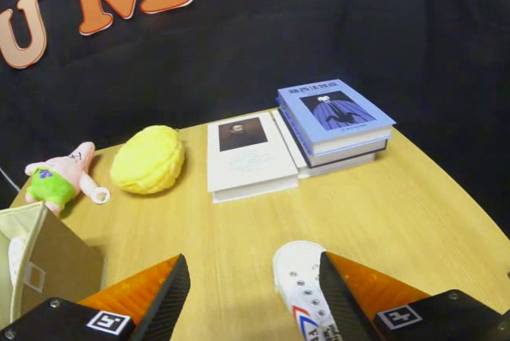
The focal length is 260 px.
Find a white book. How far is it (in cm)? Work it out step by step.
Location: (250, 162)
Opposite edges: (207, 164), (287, 148)
Apparent size = √((287 - 207)² + (164 - 148)²) = 82 px
Physical size ≈ 17.0 cm
Depth = focal length × physical size / apparent size = 260 × 17.0 / 82 = 53.9 cm
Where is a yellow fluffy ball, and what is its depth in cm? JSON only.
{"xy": [148, 160], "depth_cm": 47.8}
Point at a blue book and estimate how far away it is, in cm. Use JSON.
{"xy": [337, 120], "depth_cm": 45.0}
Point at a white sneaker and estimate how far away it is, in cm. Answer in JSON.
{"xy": [295, 258], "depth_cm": 30.1}
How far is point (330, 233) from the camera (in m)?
0.362
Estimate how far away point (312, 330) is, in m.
0.205
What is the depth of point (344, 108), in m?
0.493
